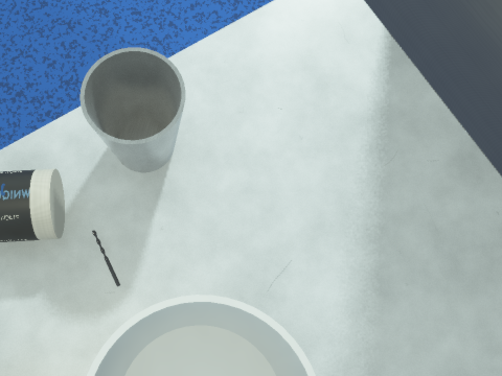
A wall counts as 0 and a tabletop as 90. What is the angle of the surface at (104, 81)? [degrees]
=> 6
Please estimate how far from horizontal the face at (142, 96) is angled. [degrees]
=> 83
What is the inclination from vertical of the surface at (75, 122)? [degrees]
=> 90
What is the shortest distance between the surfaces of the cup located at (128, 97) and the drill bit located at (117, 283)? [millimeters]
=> 59
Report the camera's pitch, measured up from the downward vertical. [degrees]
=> 17
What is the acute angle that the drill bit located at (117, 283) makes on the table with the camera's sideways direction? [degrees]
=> 62
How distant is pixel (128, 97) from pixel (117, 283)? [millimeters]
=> 151
